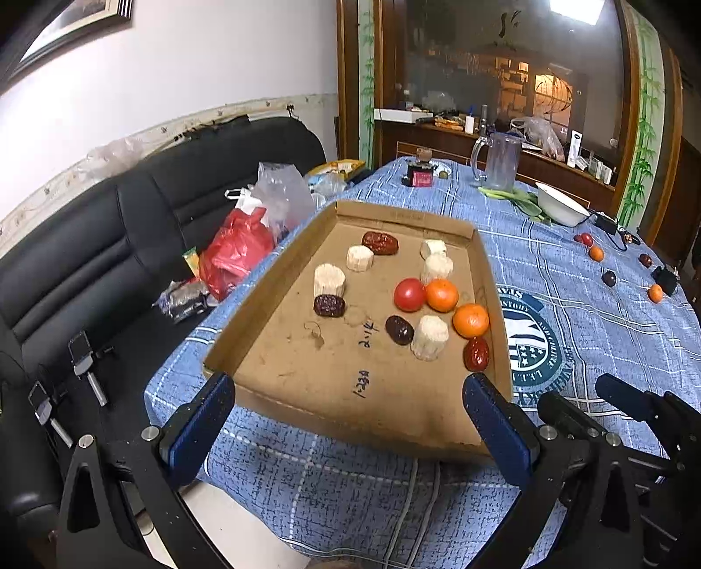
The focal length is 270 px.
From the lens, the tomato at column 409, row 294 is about 237 mm away.
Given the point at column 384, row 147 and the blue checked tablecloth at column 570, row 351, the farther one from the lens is the point at column 384, row 147.
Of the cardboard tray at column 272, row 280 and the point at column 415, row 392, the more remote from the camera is the cardboard tray at column 272, row 280.
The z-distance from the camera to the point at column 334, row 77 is 1431 mm.
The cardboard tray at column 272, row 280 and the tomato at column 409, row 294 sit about 124 mm from each other.
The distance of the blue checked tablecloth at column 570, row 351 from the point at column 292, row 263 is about 317 mm.
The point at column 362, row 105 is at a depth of 1363 mm.
